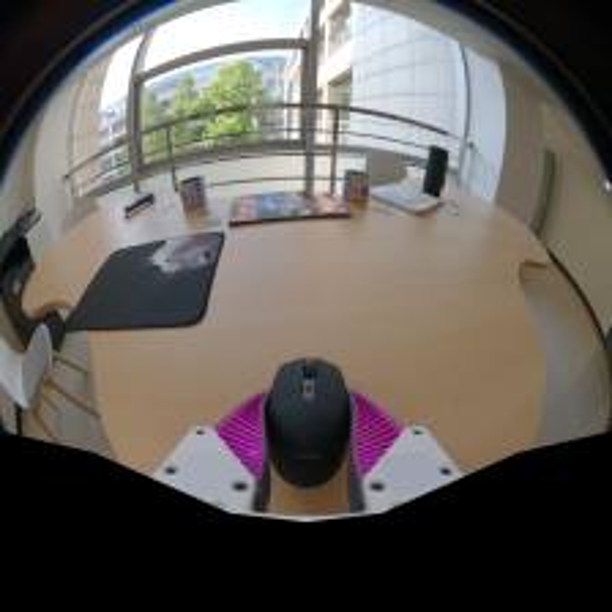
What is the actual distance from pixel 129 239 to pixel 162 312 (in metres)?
0.351

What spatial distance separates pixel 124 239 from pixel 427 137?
92.57 inches

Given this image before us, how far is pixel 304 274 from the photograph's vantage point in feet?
1.142

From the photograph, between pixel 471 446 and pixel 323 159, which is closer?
pixel 471 446

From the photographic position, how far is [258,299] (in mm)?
308

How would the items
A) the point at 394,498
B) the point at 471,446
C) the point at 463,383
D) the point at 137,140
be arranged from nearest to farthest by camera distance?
the point at 394,498
the point at 471,446
the point at 463,383
the point at 137,140

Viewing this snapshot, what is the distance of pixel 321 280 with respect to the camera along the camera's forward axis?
33.9 centimetres

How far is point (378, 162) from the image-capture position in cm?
132.0

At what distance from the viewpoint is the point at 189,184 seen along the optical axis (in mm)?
503

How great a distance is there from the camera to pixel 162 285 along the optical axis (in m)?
0.321

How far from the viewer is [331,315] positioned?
0.947 feet

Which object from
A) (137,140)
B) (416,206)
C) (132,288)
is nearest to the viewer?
(132,288)

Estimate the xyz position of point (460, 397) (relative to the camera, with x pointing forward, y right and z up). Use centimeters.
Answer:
(20.3, 16.6, -9.9)

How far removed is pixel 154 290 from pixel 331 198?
1.601 ft

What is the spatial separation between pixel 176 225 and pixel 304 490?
0.571 metres

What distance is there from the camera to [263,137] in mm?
1511

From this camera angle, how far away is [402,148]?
165.2 centimetres

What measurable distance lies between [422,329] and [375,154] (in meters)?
1.478

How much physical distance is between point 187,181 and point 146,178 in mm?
1641

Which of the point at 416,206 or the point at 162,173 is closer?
the point at 416,206

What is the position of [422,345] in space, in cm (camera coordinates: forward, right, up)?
(25.6, 13.6, -4.8)

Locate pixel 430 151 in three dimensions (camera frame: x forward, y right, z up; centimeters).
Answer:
(66.3, 46.5, 57.6)

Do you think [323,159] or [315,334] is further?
[323,159]
